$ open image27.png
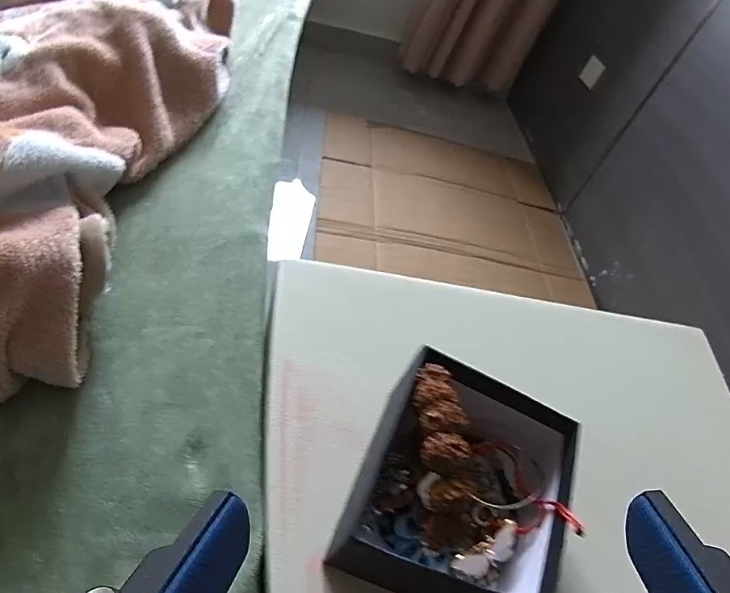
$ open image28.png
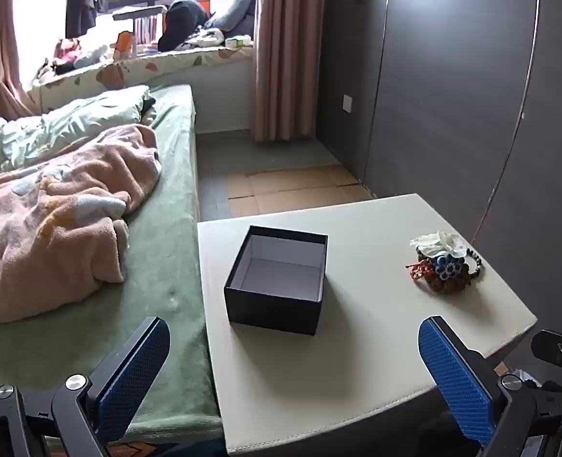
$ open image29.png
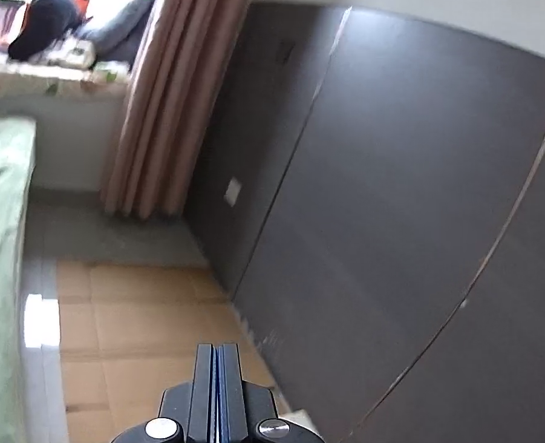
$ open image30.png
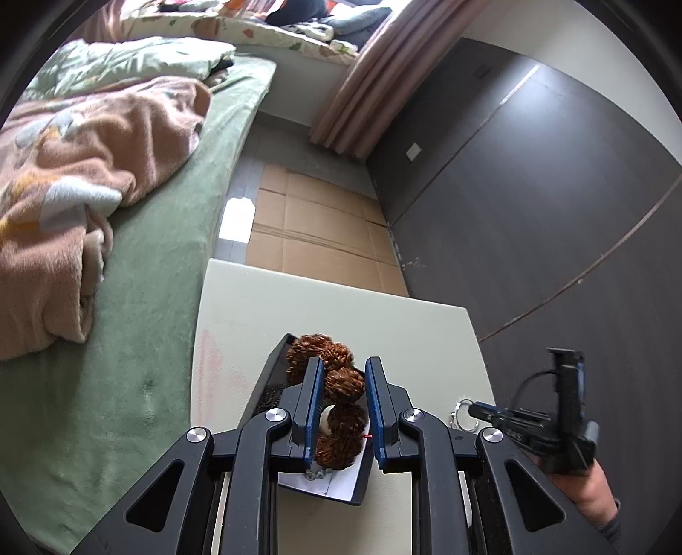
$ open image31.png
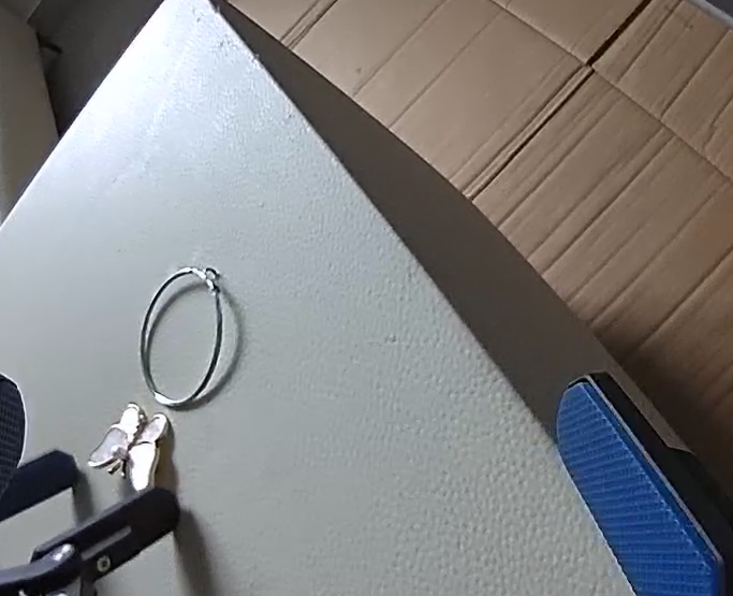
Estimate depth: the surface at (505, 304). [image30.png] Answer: 28 inches
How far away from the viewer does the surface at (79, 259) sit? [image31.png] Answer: 12 inches
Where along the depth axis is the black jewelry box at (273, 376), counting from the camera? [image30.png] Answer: 7 inches
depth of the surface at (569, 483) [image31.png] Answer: 5 inches
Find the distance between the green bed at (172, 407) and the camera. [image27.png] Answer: 10 inches
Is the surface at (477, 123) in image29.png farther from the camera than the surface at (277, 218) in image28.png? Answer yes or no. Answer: Yes
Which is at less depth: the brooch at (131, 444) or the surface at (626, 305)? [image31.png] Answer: The brooch at (131, 444)
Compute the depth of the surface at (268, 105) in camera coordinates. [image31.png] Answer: 9 inches
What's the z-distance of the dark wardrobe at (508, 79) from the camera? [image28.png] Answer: 22 inches
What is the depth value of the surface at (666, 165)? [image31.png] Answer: 23 inches
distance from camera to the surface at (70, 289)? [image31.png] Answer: 12 inches
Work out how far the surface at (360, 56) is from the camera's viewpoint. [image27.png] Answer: 65 inches
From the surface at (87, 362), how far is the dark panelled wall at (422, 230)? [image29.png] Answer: 39 inches
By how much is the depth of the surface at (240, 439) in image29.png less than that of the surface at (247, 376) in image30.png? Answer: 6 inches
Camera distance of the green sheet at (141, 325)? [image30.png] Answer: 8 inches
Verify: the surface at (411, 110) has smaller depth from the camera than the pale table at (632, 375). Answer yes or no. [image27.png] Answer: No
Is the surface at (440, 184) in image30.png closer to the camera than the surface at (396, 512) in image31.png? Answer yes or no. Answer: No
